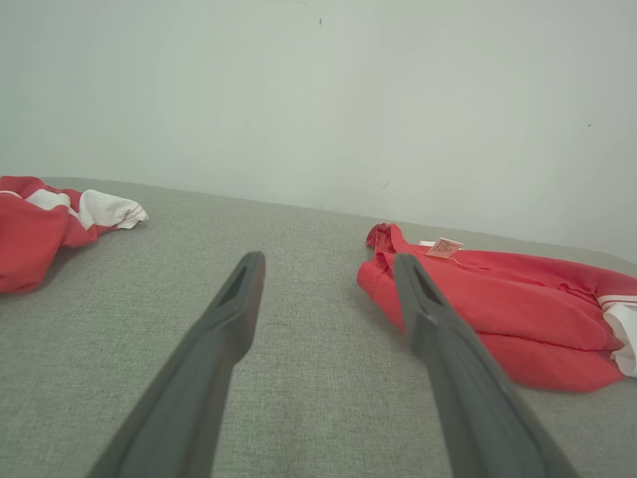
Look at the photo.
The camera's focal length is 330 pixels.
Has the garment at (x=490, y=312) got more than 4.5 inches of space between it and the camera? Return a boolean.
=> true
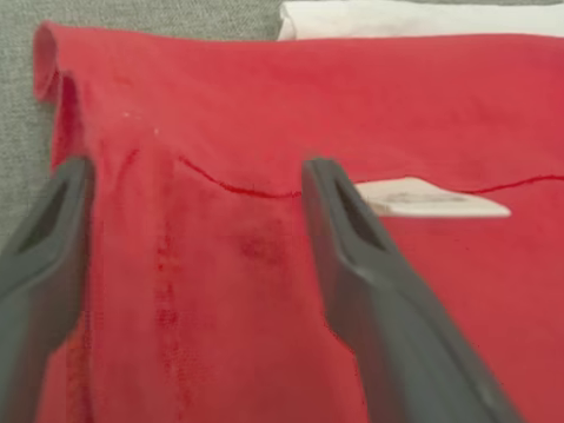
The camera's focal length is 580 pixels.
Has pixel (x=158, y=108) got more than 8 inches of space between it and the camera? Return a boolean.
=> false
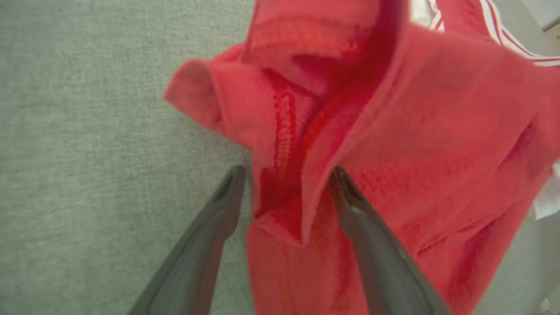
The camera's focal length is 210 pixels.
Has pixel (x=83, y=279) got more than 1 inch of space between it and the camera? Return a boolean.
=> true
